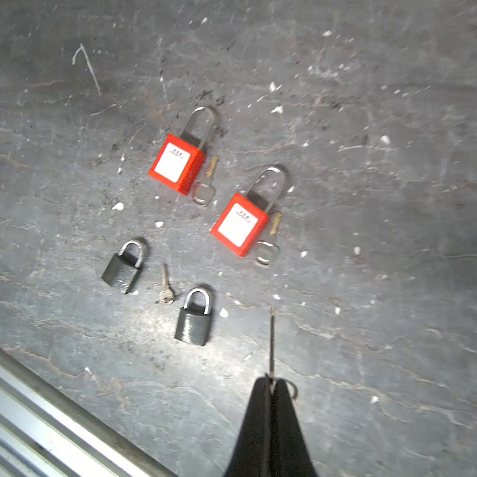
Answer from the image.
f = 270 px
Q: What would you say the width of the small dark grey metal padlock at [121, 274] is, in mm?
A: 31
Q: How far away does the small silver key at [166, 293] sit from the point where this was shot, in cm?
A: 27.7
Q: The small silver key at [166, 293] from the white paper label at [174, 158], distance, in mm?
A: 130
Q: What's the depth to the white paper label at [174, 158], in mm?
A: 269
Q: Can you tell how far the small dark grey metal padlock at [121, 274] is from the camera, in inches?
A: 10.8
